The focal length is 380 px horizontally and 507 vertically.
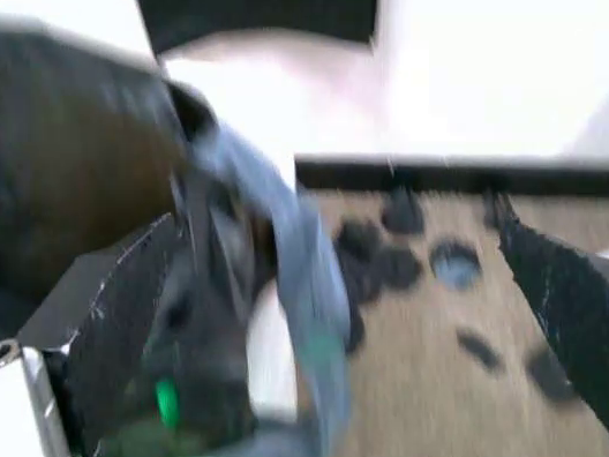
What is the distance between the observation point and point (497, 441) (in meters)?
0.406

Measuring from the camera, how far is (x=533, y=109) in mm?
473

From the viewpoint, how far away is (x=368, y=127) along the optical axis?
0.533 m

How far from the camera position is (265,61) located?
19.96 inches

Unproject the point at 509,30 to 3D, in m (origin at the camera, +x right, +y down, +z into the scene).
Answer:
(0.236, -0.171, 0.430)

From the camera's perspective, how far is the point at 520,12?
0.418 metres

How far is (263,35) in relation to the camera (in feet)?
1.592

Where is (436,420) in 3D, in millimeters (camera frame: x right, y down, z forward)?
(148, 161, 425)

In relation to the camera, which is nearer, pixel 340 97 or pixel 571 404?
pixel 571 404

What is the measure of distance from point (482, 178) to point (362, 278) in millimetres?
221

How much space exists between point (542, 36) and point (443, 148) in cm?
15.2

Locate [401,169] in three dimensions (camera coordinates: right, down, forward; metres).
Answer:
(0.153, -0.070, 0.590)

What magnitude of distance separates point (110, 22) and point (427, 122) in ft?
1.488

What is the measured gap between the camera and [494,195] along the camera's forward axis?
0.582 m

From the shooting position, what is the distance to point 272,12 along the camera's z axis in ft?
1.442

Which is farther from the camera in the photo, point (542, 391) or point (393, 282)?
point (393, 282)

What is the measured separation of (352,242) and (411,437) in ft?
0.731

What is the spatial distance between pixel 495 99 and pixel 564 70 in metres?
0.075

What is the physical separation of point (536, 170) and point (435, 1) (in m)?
0.246

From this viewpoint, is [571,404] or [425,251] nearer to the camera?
[571,404]

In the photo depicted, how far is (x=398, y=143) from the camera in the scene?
0.539 metres
